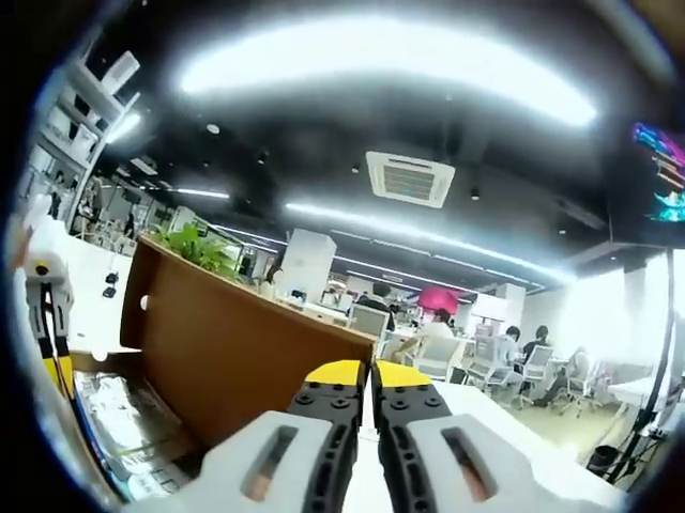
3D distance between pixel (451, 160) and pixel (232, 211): 4.9 m
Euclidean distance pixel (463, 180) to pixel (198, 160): 4.4 m
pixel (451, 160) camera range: 2.1 m
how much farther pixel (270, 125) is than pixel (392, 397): 2.1 m
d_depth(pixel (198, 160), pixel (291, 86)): 1.5 m
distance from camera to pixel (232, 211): 4.8 m
